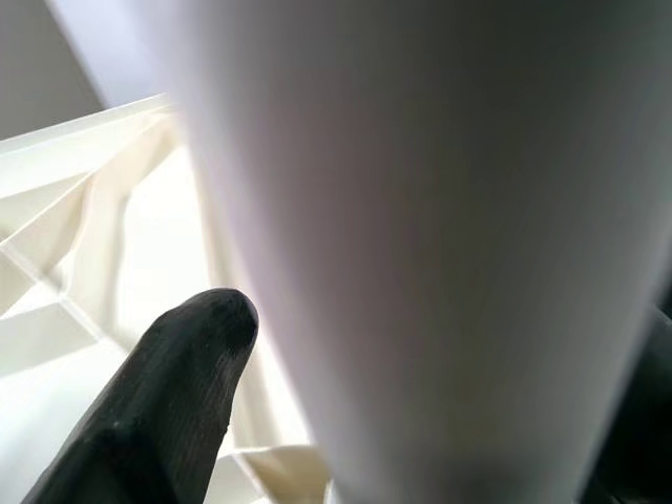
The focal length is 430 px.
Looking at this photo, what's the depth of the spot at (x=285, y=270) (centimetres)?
It's roughly 5.1 centimetres from the lens.
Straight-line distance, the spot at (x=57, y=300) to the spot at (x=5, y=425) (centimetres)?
Approximately 7.7 centimetres.
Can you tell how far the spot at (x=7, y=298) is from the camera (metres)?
About 0.229 metres from the camera.
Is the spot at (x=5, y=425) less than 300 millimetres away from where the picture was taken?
yes
